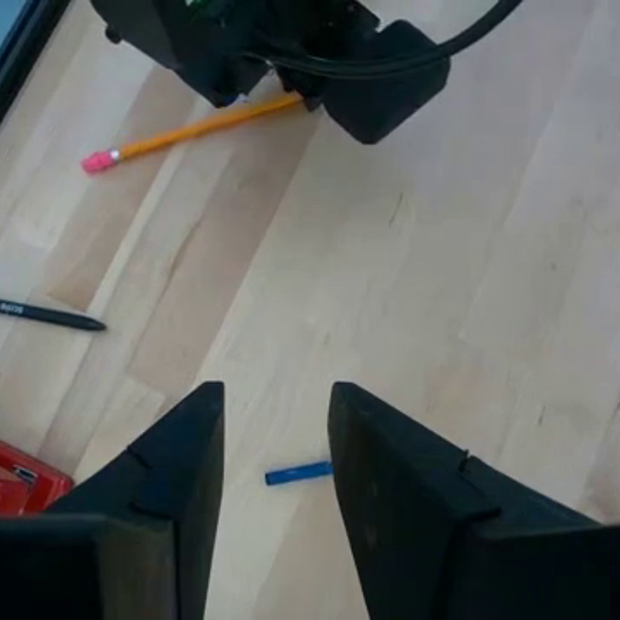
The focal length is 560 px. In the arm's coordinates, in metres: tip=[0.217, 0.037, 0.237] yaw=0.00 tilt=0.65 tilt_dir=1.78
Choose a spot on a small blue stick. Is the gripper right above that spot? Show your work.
Small blue stick: at (314, 471)
Going straight down, the gripper lands at: (311, 457)
Offset right in the picture ≈ 0.001 m
Offset up in the picture ≈ -0.008 m
Picture right, in the arm's axes = (cos(yaw), sin(yaw)) = (cos(0.00), sin(0.00)) = (1.000, 0.000)
Picture up, in the arm's axes = (-sin(yaw), cos(yaw)) = (0.000, 1.000)
Move = offset right × picture right + offset up × picture up = 0.001 × (1.000, 0.000) + (-0.008) × (0.000, 1.000) = (0.001, -0.008) m
Goal = tip + move = (0.217, 0.037) + (0.001, -0.008) = (0.218, 0.029) m
Length of the move = √(0.001² + (-0.008)²) = 0.008 m
Lined up (within 0.02 m)? 0.008 < 0.02, so yes
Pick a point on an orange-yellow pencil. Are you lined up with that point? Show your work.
Orange-yellow pencil: at (104, 161)
Going straight down, the gripper lands at: (311, 457)
Offset right in the picture ≈ -0.145 m
Offset up in the picture ≈ 0.220 m
Picture right, in the arm's axes = (cos(yaw), sin(yaw)) = (cos(0.00), sin(0.00)) = (1.000, 0.000)
Picture up, in the arm's axes = (-sin(yaw), cos(yaw)) = (0.000, 1.000)
Move = offset right × picture right + offset up × picture up = -0.145 × (1.000, 0.000) + 0.220 × (0.000, 1.000) = (-0.145, 0.220) m
Goal = tip + move = (0.217, 0.037) + (-0.145, 0.220) = (0.072, 0.257) m
Length of the move = √((-0.145)² + 0.220²) = 0.263 m
Lined up (within 0.02 m)? 0.263 ≥ 0.02, so no
